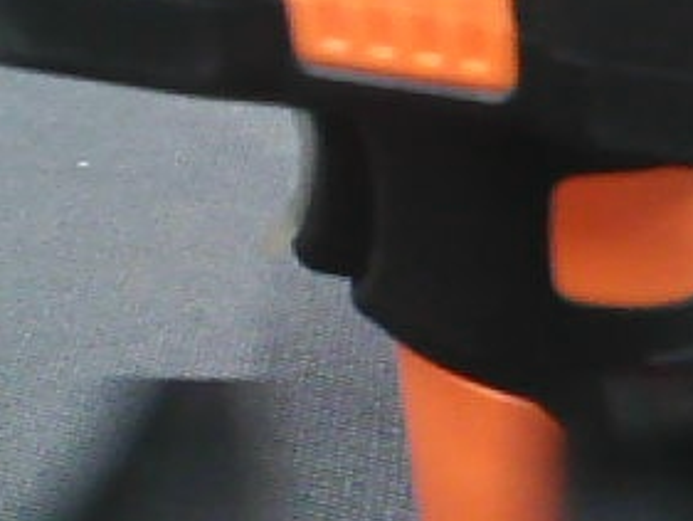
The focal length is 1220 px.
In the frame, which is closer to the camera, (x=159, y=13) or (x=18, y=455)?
(x=159, y=13)

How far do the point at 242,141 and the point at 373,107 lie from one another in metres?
0.270

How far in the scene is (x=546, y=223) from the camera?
14.6 centimetres

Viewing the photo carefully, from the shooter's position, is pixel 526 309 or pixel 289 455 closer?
pixel 526 309

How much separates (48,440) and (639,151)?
0.664ft

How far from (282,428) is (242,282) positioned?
0.190 feet

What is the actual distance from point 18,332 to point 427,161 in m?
0.210

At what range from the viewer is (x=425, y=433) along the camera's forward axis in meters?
0.175

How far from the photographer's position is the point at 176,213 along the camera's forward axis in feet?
1.200

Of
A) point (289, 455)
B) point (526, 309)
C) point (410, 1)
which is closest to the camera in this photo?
point (410, 1)

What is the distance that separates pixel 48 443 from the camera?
0.294 metres

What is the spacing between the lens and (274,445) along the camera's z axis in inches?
11.24

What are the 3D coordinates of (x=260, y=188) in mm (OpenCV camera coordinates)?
(-26, -22, 371)

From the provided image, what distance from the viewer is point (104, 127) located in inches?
16.19

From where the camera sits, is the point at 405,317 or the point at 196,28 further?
the point at 405,317

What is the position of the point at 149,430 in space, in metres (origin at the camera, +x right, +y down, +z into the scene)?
(-0.016, 0.014, 0.101)

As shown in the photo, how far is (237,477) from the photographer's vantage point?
0.096m

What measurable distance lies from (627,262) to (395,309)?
0.100 ft

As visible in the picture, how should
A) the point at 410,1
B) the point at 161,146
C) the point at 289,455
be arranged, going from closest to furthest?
the point at 410,1
the point at 289,455
the point at 161,146

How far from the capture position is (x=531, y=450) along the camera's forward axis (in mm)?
168

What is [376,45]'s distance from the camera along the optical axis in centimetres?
12.1

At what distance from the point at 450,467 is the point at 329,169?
48mm

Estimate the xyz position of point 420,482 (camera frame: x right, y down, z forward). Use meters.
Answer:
(0.011, 0.032, 0.184)
